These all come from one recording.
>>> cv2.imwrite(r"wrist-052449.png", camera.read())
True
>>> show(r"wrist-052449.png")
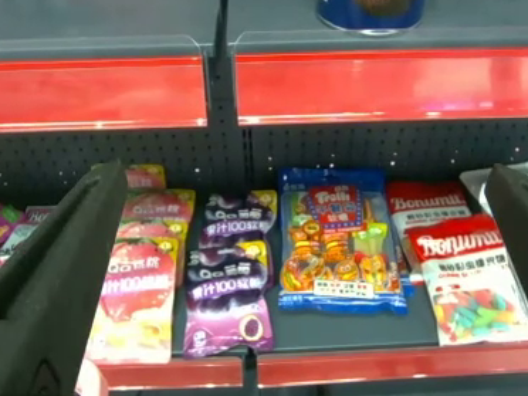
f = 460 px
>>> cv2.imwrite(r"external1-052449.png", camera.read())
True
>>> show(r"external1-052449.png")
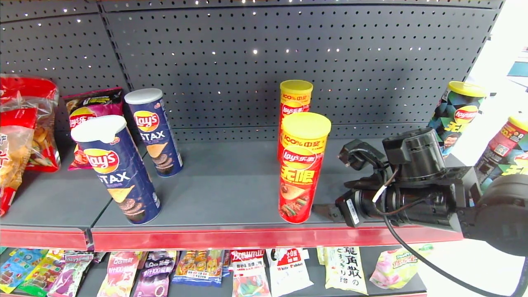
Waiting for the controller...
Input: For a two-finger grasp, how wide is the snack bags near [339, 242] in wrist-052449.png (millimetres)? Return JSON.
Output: {"answer_mm": 160}
